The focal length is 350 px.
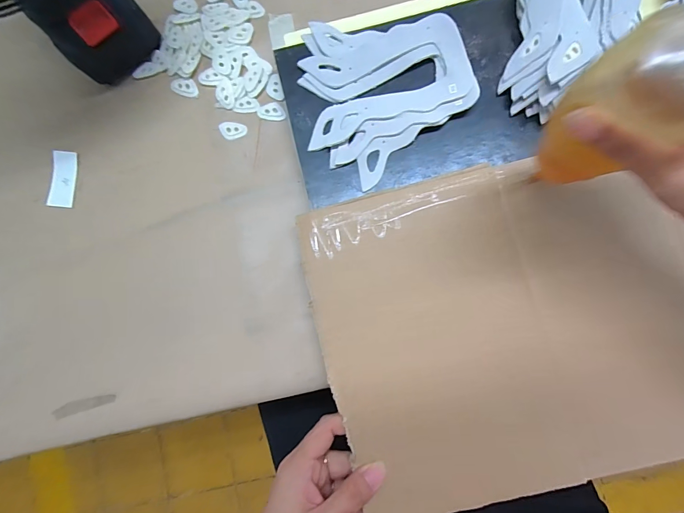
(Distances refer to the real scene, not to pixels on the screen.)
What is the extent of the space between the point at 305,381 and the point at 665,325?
27.8 cm

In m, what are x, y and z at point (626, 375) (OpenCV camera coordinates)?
(0.211, 0.088, 0.260)

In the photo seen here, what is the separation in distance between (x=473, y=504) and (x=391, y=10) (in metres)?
0.41

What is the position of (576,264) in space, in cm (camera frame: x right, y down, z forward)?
(18.2, 0.6, 27.3)

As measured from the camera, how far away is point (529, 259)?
0.28m

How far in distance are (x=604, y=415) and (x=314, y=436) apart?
0.698 feet

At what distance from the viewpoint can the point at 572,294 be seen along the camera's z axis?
0.27 meters

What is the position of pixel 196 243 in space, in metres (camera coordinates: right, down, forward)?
(-0.135, -0.012, 0.326)

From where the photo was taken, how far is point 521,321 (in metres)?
0.27

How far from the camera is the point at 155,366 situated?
0.30m

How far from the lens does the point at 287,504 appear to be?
239 mm

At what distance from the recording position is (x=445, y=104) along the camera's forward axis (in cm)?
27.9

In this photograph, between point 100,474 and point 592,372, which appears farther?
point 100,474

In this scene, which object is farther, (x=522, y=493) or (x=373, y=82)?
(x=373, y=82)

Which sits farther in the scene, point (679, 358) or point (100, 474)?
point (100, 474)

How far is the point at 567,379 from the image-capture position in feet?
0.86

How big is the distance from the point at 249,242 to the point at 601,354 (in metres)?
0.29

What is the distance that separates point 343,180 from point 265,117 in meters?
0.10

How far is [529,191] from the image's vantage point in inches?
10.92

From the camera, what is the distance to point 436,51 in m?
0.28

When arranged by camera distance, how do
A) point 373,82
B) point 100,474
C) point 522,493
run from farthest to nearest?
point 100,474 > point 373,82 > point 522,493

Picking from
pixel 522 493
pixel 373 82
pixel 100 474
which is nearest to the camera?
pixel 522 493

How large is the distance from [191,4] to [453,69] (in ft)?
0.84
